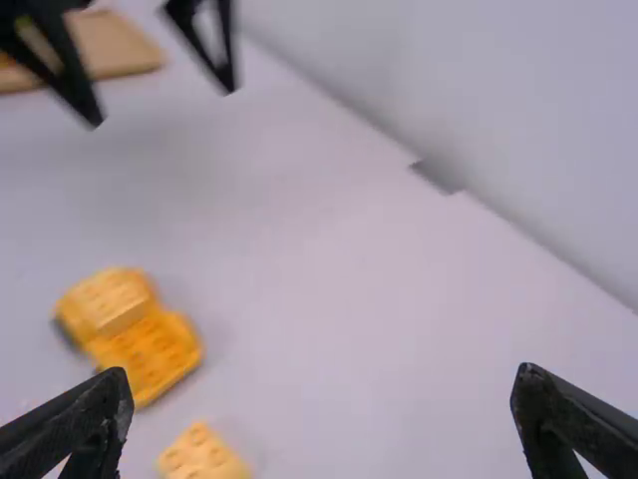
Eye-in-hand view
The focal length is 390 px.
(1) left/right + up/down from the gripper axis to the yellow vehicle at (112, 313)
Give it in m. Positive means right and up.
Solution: -0.129, -0.070
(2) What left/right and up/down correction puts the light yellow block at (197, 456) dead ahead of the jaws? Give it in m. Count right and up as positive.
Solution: -0.068, -0.124
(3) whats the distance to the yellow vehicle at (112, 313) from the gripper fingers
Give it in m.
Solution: 0.193
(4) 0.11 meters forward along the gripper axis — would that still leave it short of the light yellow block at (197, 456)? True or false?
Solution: false
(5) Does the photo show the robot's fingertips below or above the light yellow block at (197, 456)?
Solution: above
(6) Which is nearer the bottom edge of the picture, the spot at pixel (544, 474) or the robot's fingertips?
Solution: the spot at pixel (544, 474)
